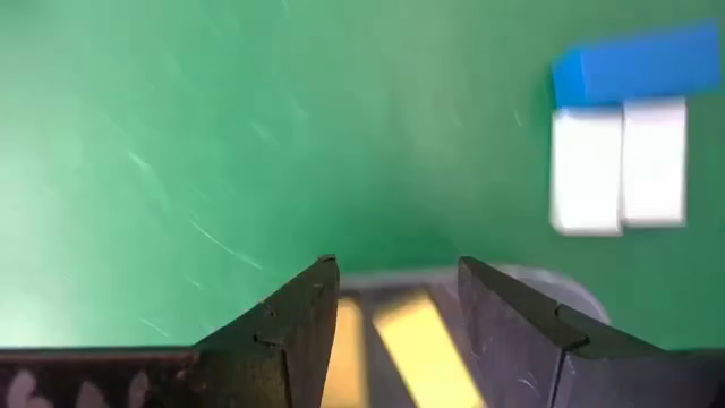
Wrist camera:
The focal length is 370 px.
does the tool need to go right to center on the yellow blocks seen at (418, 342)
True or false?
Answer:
true
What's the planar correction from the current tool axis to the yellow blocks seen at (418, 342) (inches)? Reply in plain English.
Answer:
In the tool frame, pointing the fingers straight at the yellow blocks seen at (418, 342) calls for a shift of 0.6 inches right and 2.8 inches down.
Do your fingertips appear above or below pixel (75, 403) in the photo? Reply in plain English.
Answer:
The fingertips appear above pixel (75, 403) in the photo.
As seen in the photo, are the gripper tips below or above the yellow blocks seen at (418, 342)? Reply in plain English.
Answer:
In the photo, the gripper tips are above the yellow blocks seen at (418, 342).
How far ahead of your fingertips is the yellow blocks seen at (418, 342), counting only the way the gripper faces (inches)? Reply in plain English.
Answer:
Along the gripper's pointing direction, the yellow blocks seen at (418, 342) lies ahead of the fingertips by 2.0 inches.
